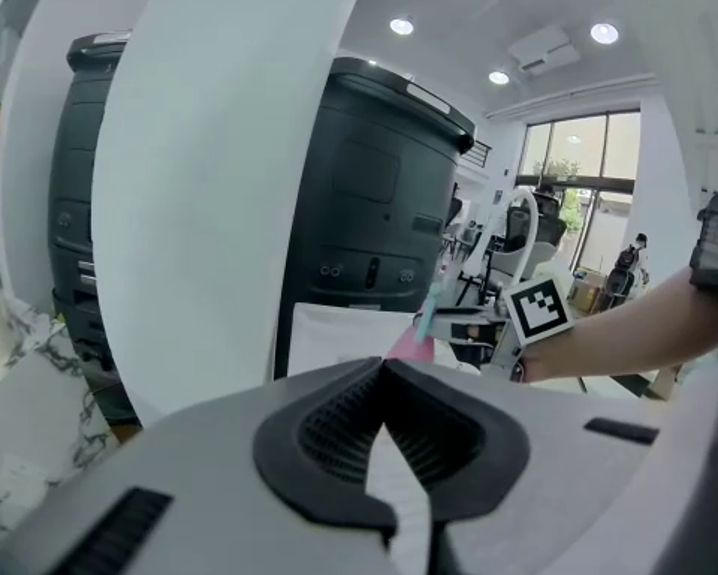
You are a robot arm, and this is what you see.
1. How far back from the lens is the surface at (561, 102)? Use cm.
Approximately 286cm.
2. How far back from the lens is the surface at (534, 154)? Use cm.
Approximately 425cm.
3. How far back from the lens is the surface at (521, 140)? Use cm.
Approximately 444cm.
4. How far back from the lens is the surface at (352, 163)? Use cm.
Approximately 46cm.
